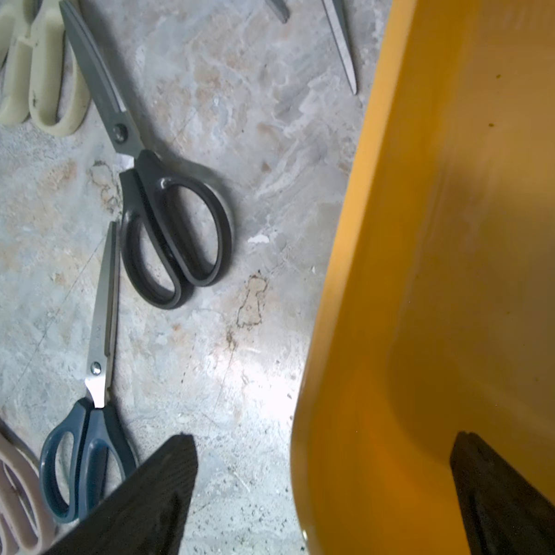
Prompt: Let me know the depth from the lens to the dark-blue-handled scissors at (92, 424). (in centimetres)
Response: 17.9 centimetres.

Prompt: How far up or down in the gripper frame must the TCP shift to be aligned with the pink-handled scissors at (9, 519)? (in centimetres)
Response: Down 14.1 centimetres.

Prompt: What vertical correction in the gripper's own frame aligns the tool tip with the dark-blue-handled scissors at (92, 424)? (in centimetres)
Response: Down 6.5 centimetres.

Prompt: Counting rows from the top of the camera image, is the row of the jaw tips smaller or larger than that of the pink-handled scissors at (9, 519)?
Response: Smaller.

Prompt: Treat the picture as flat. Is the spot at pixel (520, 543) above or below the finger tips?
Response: Below.

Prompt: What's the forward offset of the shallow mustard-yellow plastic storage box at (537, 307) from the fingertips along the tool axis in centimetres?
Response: 3.4 centimetres.

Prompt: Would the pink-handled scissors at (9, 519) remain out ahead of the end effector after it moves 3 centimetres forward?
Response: Yes.

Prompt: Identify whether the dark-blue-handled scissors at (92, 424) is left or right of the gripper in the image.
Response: Left.

